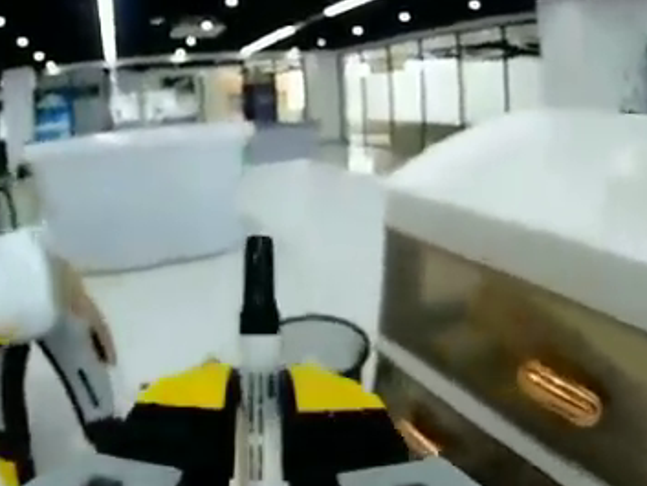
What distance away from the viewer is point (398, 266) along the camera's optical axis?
0.608 ft

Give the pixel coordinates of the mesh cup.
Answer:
(321, 342)

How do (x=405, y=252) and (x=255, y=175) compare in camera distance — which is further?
(x=255, y=175)

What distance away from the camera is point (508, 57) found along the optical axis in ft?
14.304

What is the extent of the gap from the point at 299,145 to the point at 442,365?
5.548 metres

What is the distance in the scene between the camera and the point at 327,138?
5737 mm

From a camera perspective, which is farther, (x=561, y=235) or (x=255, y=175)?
(x=255, y=175)

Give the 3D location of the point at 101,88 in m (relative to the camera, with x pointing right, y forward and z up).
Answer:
(-3.338, 4.861, 2.284)

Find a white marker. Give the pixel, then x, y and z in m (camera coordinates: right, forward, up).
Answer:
[255,448], at (-0.019, 0.112, -0.067)

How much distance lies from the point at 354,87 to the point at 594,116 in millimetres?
5718

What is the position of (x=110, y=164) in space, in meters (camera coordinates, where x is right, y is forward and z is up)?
(-0.330, 0.532, 0.117)

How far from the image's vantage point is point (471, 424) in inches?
5.92

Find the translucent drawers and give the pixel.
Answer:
[607, 358]

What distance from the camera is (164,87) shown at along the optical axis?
506.5 centimetres

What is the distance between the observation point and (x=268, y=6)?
454.4cm

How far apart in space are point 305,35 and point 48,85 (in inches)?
162.55

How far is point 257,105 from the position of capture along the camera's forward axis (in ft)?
17.873

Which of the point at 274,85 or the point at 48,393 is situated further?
the point at 274,85

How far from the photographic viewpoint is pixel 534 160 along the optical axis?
15.0cm

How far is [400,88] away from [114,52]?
4320 mm
